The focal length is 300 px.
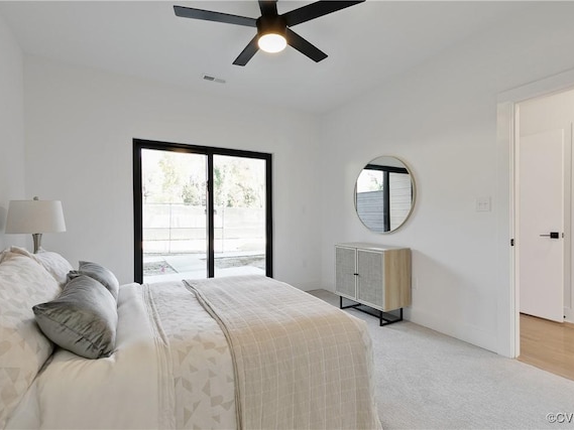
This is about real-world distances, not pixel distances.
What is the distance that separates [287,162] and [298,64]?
5.21 feet

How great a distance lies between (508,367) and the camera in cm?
229

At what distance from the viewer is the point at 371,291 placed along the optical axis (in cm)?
325

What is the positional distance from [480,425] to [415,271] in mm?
1736

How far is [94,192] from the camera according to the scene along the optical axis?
10.8ft

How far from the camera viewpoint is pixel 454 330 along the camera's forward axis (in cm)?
286

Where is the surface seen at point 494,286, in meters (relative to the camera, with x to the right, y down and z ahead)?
(1.77, 0.61, 2.56)

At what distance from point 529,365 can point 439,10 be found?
2836mm

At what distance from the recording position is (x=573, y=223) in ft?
10.6

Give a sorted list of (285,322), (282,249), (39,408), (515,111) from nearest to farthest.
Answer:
(39,408)
(285,322)
(515,111)
(282,249)

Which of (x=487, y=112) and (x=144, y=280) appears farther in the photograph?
(x=144, y=280)

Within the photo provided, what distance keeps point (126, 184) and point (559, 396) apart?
417cm

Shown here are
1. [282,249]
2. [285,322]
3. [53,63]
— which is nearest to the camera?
[285,322]

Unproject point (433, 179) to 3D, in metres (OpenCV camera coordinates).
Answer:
(1.50, -0.36, 3.09)

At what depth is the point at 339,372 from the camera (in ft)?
4.71

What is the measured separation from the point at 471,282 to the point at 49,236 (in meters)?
4.14

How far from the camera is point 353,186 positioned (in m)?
4.11

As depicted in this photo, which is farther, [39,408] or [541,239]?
[541,239]

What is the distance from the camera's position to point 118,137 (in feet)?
11.2

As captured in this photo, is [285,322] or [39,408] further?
[285,322]

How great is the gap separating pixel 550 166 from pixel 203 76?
399 cm

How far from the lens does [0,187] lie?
2349mm

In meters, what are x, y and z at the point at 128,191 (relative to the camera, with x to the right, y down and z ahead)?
(-1.83, -0.27, 3.46)
